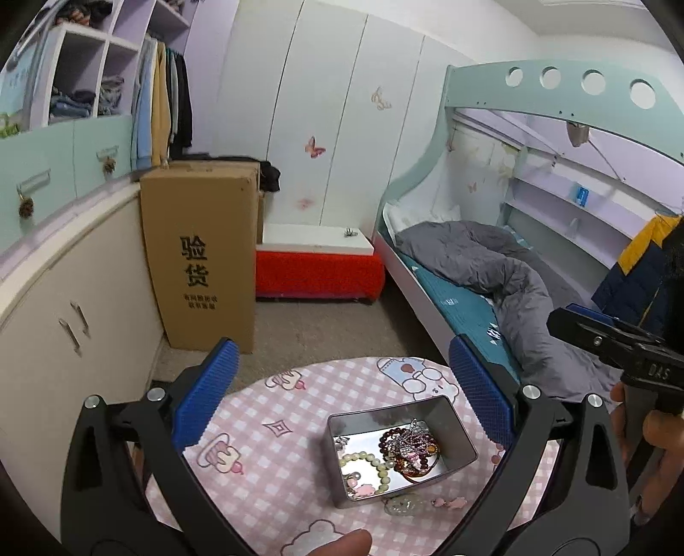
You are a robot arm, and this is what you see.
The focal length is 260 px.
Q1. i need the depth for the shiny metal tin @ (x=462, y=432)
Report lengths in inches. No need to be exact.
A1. Around 9 in.

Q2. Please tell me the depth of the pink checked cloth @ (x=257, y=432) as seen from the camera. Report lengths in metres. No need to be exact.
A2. 0.25 m.

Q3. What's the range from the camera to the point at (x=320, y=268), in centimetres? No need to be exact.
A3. The point at (x=320, y=268) sits about 144 cm away.

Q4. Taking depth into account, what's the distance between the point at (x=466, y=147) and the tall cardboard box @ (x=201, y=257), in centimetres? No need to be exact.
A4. Close to 179 cm.

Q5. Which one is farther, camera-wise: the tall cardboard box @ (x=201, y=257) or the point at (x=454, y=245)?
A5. The point at (x=454, y=245).

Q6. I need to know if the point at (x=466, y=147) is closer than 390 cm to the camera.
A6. Yep

